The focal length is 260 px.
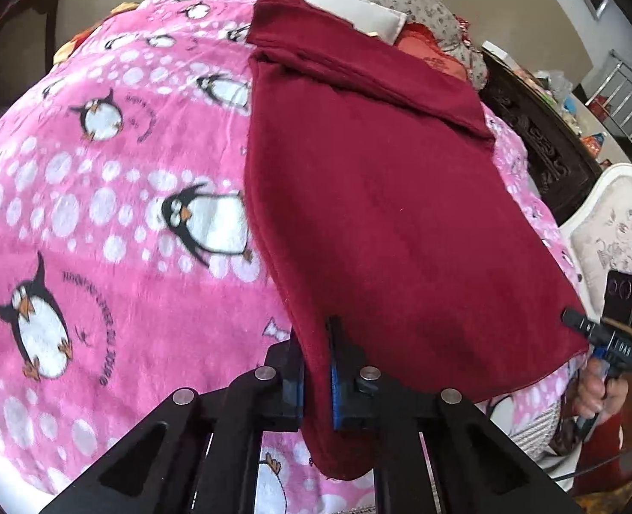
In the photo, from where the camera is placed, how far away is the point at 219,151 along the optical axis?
0.16 metres

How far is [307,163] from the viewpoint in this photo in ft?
0.59

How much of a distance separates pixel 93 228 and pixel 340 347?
13.4 cm

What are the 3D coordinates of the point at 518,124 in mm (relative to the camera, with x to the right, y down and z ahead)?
(1006, -664, 895)

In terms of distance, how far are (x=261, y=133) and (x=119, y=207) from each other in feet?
0.36

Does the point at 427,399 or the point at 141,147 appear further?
the point at 141,147

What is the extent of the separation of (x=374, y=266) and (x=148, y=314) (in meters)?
0.13

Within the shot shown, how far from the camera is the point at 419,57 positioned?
0.72m

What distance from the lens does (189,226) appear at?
131 mm

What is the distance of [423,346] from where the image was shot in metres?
0.14

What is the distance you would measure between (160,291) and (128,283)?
0.02 metres

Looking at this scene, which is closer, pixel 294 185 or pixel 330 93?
pixel 294 185

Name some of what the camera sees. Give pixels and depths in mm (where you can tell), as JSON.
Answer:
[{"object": "white pillow", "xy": [360, 17]}, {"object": "dark red garment", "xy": [382, 194], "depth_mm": 190}, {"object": "red cushion", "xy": [428, 51], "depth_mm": 728}]

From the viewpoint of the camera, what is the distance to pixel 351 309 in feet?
0.45

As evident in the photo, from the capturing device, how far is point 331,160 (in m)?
0.19

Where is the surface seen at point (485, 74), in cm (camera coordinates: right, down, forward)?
(83.3, -90.1, 85.9)

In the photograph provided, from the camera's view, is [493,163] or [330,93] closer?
[330,93]

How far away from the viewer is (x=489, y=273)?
196mm
